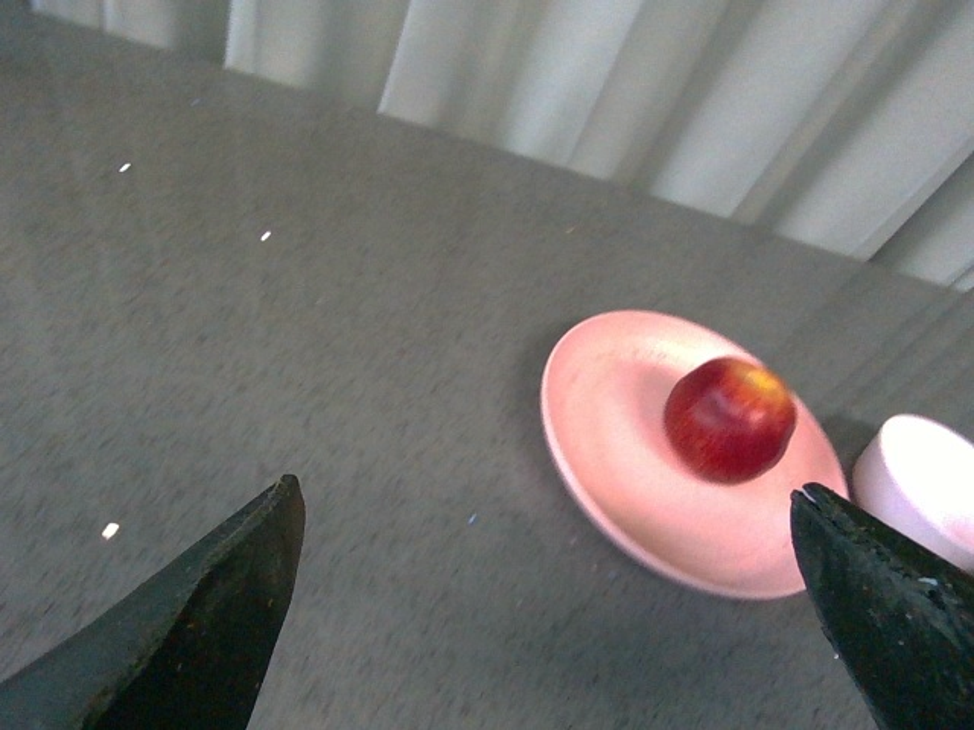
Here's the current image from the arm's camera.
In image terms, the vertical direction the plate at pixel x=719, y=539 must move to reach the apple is up.
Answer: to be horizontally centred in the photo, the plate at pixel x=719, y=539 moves left.
